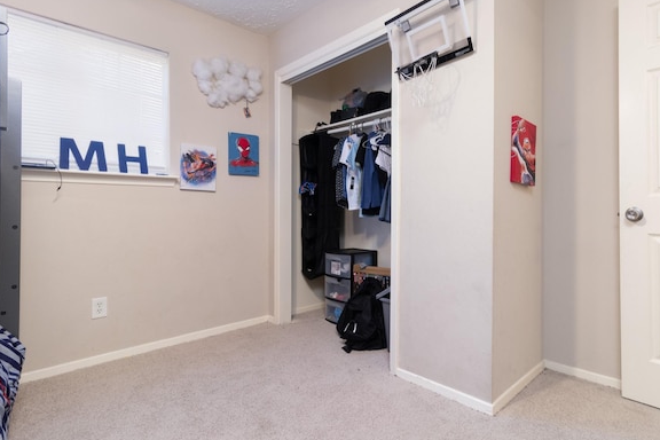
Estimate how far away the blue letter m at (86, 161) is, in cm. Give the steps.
Edge pixels: (59, 153), (105, 156)
True size ≈ 26.6 cm
Size in pixels = √((105 − 59)² + (156 − 153)²) = 46 px
Focal length ≈ 350 px
Distance from the camera = focal length × true size ÷ size in pixels = 350 × 26.6 ÷ 46 = 202.4 cm
